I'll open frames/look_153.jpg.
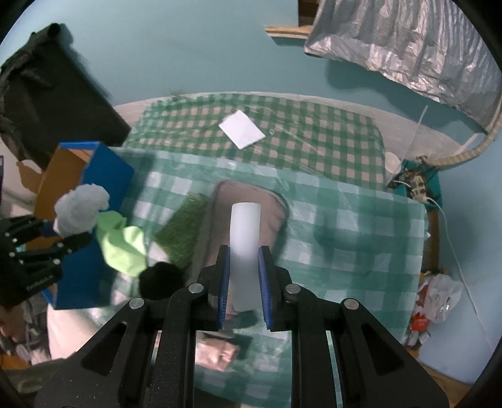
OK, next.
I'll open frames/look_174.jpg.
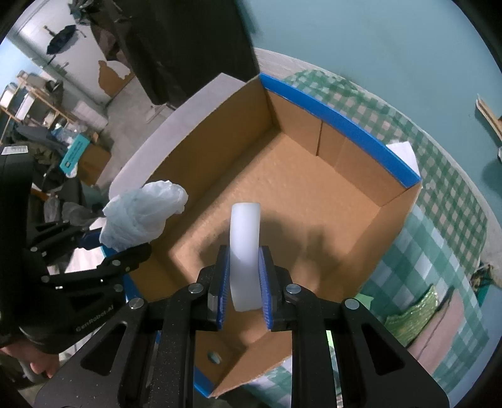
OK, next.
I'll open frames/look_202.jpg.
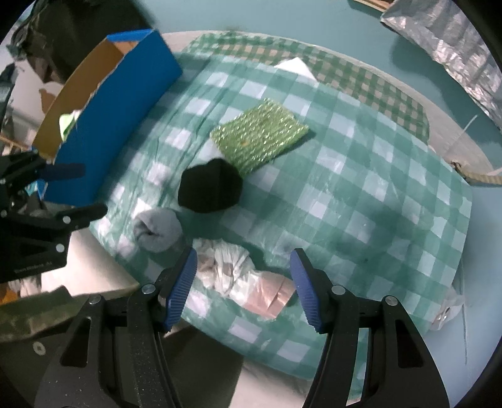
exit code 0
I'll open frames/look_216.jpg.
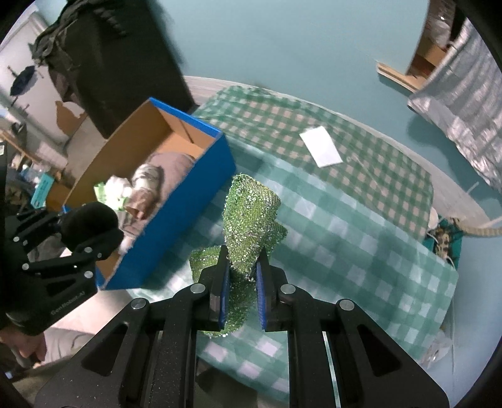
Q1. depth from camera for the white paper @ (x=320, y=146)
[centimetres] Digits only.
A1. 71.9

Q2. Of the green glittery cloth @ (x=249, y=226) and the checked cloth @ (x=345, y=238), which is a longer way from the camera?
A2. checked cloth

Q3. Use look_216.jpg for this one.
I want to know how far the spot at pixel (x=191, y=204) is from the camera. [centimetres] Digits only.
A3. 30.4

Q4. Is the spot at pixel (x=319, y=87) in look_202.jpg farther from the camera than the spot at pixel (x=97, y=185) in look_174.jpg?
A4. No.

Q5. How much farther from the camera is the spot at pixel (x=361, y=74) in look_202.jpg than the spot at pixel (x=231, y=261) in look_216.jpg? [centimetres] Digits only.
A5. 44.0

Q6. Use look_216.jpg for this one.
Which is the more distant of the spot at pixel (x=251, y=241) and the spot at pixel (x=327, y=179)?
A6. spot at pixel (x=327, y=179)

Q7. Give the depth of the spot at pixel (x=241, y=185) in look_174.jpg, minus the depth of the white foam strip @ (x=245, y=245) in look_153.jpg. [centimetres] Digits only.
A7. 17.4

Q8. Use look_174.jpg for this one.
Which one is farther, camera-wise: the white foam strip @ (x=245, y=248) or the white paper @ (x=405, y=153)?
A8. white paper

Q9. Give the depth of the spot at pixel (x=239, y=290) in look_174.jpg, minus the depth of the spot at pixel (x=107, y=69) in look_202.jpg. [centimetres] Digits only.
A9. -17.6

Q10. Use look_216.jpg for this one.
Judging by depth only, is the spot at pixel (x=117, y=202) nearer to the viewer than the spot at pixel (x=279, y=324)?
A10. No.

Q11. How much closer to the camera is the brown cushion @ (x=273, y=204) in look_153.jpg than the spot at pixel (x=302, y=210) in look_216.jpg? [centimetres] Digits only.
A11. 6.5

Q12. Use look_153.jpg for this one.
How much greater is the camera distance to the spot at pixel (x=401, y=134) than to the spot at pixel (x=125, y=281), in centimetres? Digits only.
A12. 39.7

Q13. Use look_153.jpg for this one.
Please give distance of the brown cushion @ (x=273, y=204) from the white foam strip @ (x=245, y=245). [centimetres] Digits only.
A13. 15.2

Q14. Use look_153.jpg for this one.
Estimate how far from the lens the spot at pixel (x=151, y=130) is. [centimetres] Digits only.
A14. 84.3

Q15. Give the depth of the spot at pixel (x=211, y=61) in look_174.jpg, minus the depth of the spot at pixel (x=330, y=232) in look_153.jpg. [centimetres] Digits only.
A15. 44.9

